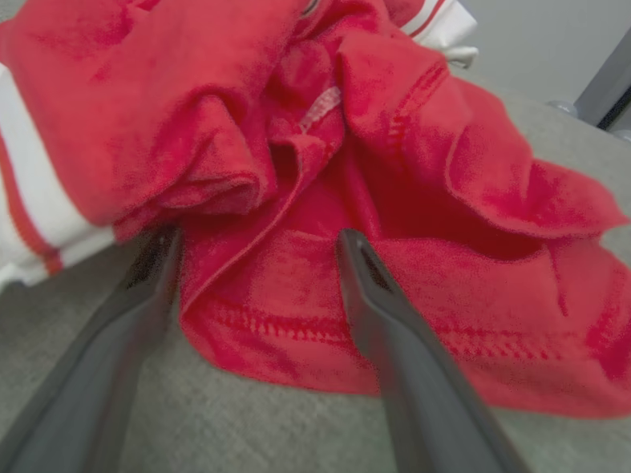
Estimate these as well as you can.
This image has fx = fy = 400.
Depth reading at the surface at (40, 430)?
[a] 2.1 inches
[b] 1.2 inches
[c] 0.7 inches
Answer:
a
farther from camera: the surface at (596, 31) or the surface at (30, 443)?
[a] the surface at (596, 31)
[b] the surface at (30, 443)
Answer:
a
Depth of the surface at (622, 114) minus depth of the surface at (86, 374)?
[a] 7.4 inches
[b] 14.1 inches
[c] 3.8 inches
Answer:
b
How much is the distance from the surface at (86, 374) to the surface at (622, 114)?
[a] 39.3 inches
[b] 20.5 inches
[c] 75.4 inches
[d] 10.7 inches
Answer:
b
